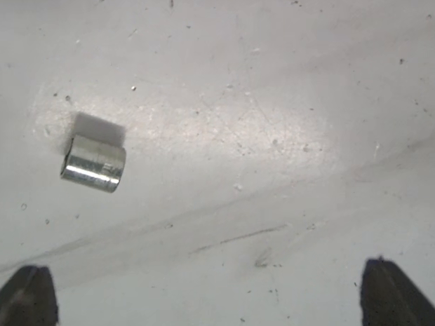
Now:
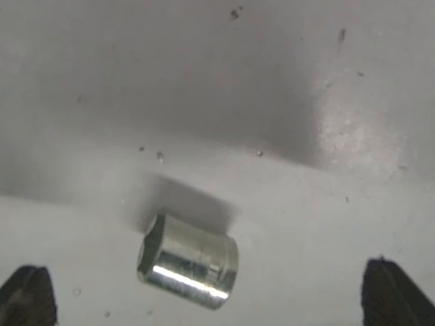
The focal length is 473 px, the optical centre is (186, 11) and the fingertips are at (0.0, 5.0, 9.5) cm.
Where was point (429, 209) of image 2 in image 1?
[252, 112]
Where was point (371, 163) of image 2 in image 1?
[208, 85]
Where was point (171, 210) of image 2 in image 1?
[78, 132]
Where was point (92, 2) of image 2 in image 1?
[9, 1]
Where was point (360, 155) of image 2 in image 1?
[199, 81]
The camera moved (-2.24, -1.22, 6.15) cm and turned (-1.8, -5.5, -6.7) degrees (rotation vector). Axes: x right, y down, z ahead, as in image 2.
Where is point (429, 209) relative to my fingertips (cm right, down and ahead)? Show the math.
In image 1: (252, 112)
Lens distortion: small
Without the rotation = (252, 112) rotated by (1.8, 5.5, 6.7) degrees = (287, 108)
Shift in x = 287 - 429 = -142 px
Pixels from centre = 287 - 186 = 101 px
Depth = (focal length · move right - pixels from centre · move ahead) / shift = (473 · (-2.24) - 101 · 6.15) / (-142) = (-1059.52 - 621.15) / (-142) = -1680.67 / (-142) = 11.8 cm
Right of the camera ≈ 6.0 cm
Down from the camera ≈ 4.6 cm
Offset = (right, down, depth) - fingertips = (6.0, 4.6, 11.8) - (0.0, 5.0, 9.5) = (6.0, -0.4, 2.3) cm
If I closed now, would that point be between the fingertips? no
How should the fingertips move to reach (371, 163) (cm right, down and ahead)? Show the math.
In image 1: (208, 85)
Lens distortion: small
Without the rotation = (208, 85) rotated by (1.8, 5.5, 6.7) degrees = (246, 75)
Shift in x = 246 - 371 = -125 px
Pixels from centre = 246 - 186 = 60 px
Depth = (focal length · move right - pixels from centre · move ahead) / shift = (473 · (-2.24) - 60 · 6.15) / (-125) = (-1059.52 - 369) / (-125) = -1428.52 / (-125) = 11.4 cm
Right of the camera ≈ 4.4 cm
Down from the camera ≈ 3.4 cm
Offset = (right, down, depth) - fingertips = (4.4, 3.4, 11.4) - (0.0, 5.0, 9.5) = (4.4, -1.6, 1.9) cm
If I closed now, would that point be between the fingertips? no
